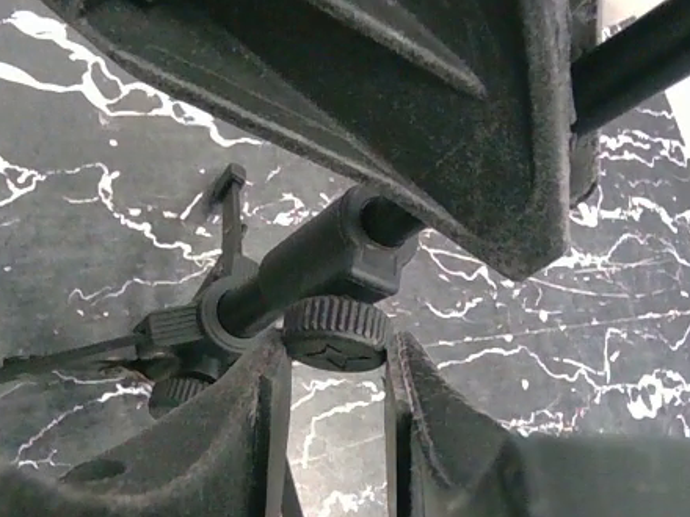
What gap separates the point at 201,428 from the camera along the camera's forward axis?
89 mm

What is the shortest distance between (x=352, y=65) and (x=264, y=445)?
0.187ft

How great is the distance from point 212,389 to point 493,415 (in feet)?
0.890

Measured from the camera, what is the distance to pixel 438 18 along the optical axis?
0.280 ft

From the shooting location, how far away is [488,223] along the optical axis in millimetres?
107

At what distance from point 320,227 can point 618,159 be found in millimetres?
432

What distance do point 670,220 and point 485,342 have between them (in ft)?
0.819

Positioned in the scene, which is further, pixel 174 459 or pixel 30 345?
pixel 30 345

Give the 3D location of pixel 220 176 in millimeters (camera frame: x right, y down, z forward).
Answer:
(-56, -37, 312)

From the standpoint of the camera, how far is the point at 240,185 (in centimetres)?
31.1

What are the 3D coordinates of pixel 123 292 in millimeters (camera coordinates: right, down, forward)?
(-87, 13, 270)

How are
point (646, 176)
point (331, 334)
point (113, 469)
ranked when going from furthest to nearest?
point (646, 176)
point (331, 334)
point (113, 469)

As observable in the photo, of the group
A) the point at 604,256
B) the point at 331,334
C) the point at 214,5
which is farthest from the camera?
the point at 604,256

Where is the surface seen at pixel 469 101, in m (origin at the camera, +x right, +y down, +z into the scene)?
(0.017, -0.021, 0.092)

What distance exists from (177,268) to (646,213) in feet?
1.221

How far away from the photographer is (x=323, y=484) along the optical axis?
0.939 ft

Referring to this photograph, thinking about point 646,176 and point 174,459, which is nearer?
point 174,459

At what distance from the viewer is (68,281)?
0.852 ft

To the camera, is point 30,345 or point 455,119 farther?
point 30,345

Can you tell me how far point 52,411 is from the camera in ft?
0.791

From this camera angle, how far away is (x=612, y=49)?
0.089 m

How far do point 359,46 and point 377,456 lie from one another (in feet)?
0.798

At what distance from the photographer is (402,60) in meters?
0.091
